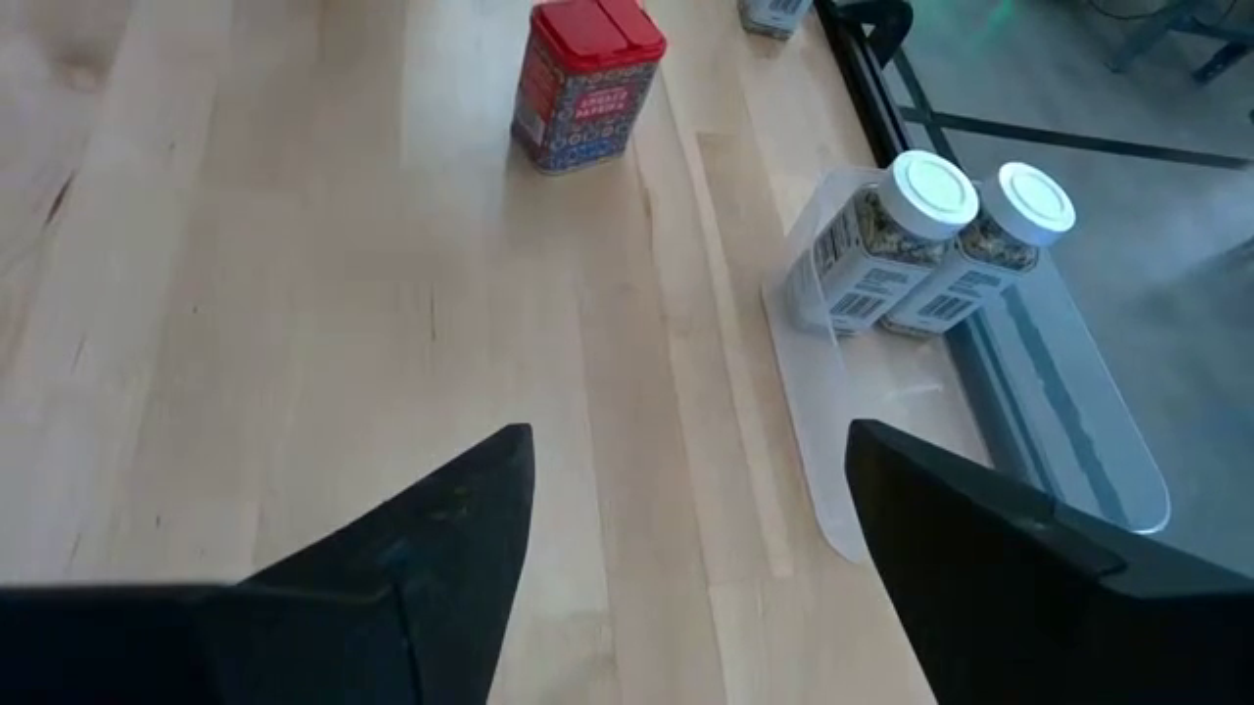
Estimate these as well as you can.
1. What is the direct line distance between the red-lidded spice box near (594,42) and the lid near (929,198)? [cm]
That's roughly 17.6 centimeters.
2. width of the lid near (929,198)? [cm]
4.2 centimeters or so.
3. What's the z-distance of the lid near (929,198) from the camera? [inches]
Its depth is about 11.2 inches.
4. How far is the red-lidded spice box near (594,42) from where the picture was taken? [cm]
Looks like 31.5 centimeters.
